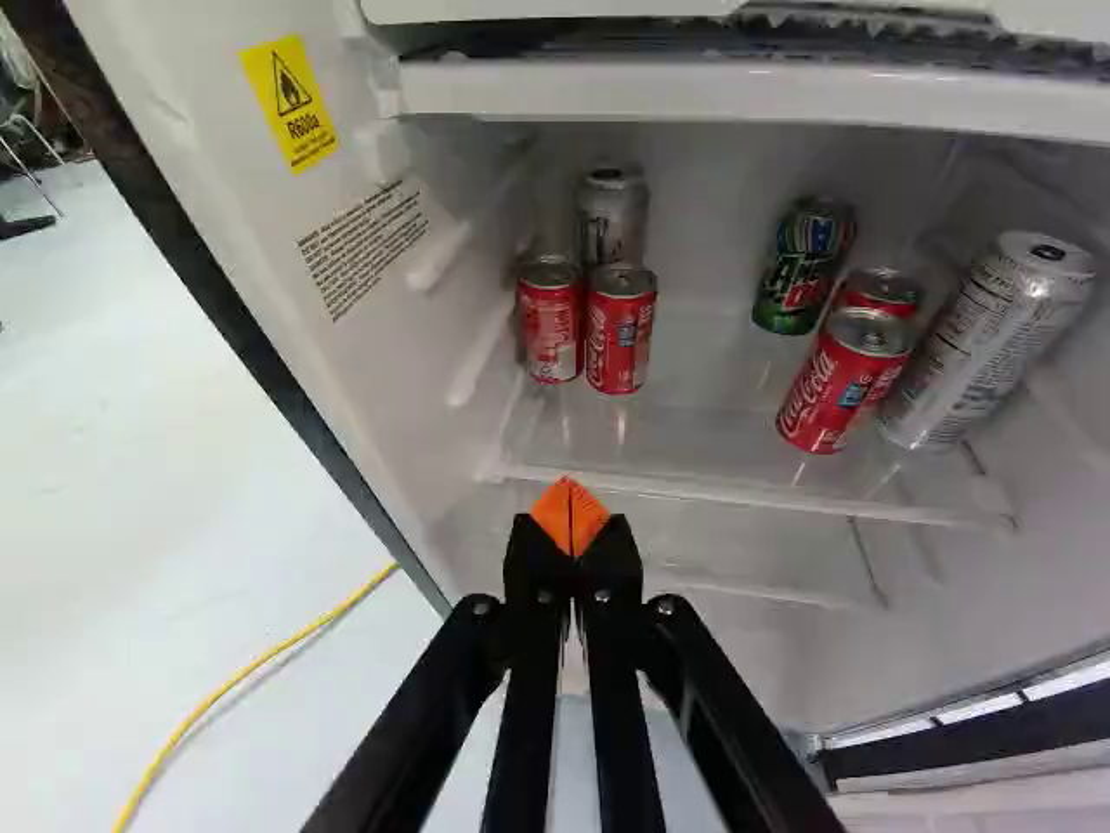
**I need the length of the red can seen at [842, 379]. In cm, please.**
10.8

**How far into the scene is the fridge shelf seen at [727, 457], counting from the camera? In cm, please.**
53.0

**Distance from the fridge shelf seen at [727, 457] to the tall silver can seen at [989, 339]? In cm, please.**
29.5

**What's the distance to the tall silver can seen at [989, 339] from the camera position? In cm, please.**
25.7

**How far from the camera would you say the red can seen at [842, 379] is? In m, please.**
0.278

